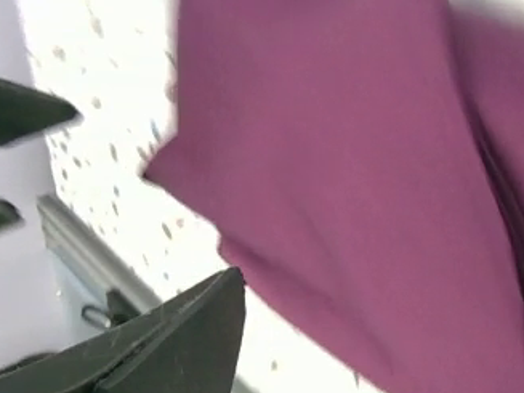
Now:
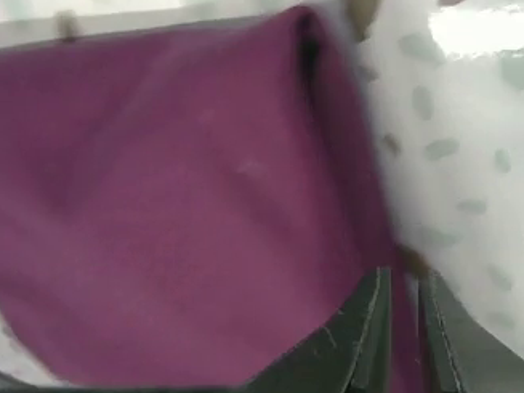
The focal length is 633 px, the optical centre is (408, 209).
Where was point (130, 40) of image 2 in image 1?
[506, 25]
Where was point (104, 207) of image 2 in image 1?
[410, 160]
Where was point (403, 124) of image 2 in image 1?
out of view
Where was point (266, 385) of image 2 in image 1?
on the gripper
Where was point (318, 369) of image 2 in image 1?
on the gripper
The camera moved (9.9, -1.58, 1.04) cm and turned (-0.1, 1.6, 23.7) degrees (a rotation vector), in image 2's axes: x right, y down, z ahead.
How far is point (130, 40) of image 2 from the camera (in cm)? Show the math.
In image 1: (506, 25)
Lens distortion: small
With the camera's turn undone = (506, 25) rotated by (0.1, -1.6, -23.7) degrees = (406, 4)
Disparity in x = 406 - 130 = 276 px
Pixels from centre = 406 - 408 = -2 px
Depth = (focal length · move right - pixels from centre · move ahead) / disparity = (633 · 9.9 - (-2) · 1.04) / 276 = (6266.7 - (-2.08)) / 276 = 6268.78 / 276 = 22.7 cm
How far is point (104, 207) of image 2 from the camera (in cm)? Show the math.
In image 1: (410, 160)
Lens distortion: small
With the camera's turn undone = (410, 160) rotated by (0.1, -1.6, -23.7) degrees = (373, 166)
Disparity in x = 373 - 104 = 269 px
Pixels from centre = 373 - 408 = -35 px
Depth = (focal length · move right - pixels from centre · move ahead) / disparity = (633 · 9.9 - (-35) · 1.04) / 269 = (6266.7 - (-36.4)) / 269 = 6303.1 / 269 = 23.4 cm
